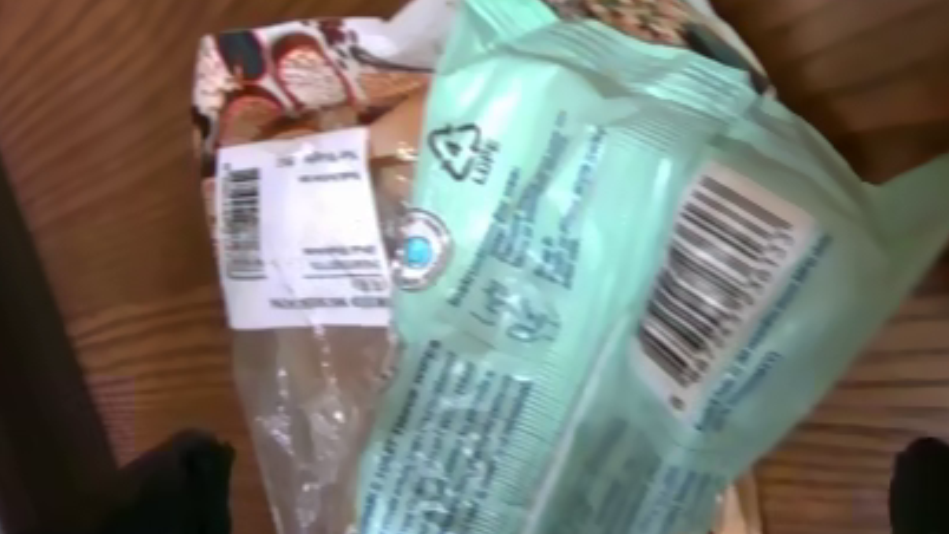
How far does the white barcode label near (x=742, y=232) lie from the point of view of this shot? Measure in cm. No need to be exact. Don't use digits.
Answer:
Nine centimetres
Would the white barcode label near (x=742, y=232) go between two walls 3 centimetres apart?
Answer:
Yep
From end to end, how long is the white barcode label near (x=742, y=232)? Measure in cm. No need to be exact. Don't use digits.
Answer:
Three centimetres
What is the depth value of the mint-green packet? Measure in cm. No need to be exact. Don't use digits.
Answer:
Ten centimetres
